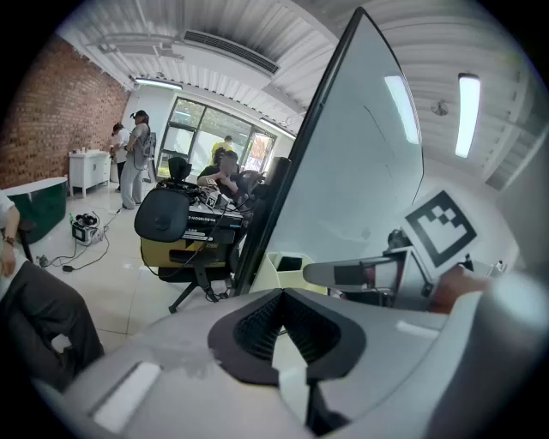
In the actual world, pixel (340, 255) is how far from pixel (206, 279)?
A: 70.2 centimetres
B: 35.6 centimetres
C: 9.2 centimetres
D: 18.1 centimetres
A

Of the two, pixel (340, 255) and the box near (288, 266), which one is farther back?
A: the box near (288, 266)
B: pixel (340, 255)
B

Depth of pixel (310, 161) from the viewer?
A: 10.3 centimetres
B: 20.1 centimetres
B

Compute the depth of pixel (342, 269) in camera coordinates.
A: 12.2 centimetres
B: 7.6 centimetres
A

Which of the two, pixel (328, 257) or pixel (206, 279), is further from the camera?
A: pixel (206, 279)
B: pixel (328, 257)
A

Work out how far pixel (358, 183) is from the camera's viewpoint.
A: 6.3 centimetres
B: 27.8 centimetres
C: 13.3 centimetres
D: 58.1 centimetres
B

